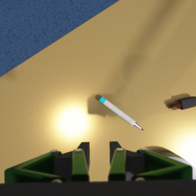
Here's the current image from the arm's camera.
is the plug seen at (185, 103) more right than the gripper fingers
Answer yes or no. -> Yes
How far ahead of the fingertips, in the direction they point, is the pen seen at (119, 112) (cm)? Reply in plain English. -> The pen seen at (119, 112) lies ahead of the gripper tips, along the gripper axis, by 14.6 cm.
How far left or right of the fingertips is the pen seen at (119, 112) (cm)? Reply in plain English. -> With respect to the gripper tips, the lateral displacement of the pen seen at (119, 112) is 3.3 cm right.
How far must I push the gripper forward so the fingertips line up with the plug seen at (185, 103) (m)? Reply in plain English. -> Projected onto the approach axis, the distance from the fingertips to the plug seen at (185, 103) comes to 0.142 m.
